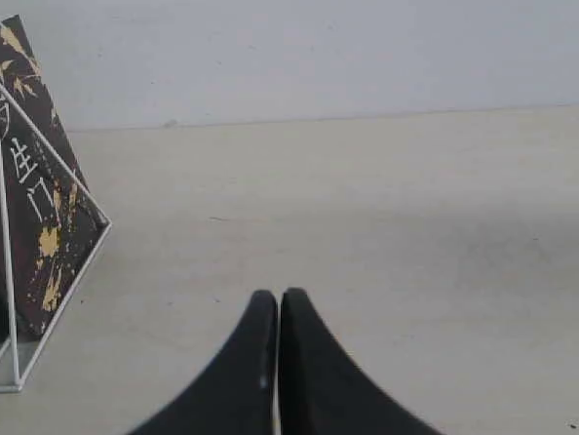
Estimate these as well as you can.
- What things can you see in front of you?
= A dark patterned panel, a white wire frame, and dark gripper fingers
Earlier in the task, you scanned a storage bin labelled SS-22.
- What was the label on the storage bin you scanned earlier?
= SS-22
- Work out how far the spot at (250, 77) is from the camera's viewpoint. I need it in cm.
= 65.1
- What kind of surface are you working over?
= It is a plain, pale, flat surface with a few small marks, meeting a light wall at the back.
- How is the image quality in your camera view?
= Soft and slightly blurry, with even, muted lighting
